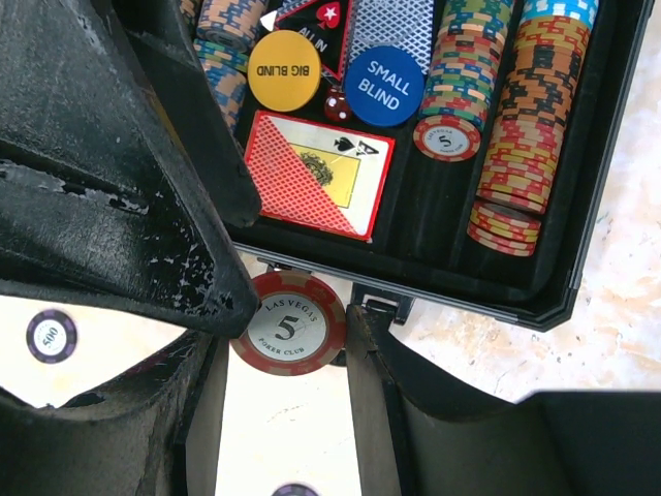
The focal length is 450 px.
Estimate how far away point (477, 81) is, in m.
0.252
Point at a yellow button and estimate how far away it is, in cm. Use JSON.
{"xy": [284, 59], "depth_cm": 27.4}
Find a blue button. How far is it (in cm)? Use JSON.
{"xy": [382, 78], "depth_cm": 27.1}
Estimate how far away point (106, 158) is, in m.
0.083
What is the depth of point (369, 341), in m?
0.106
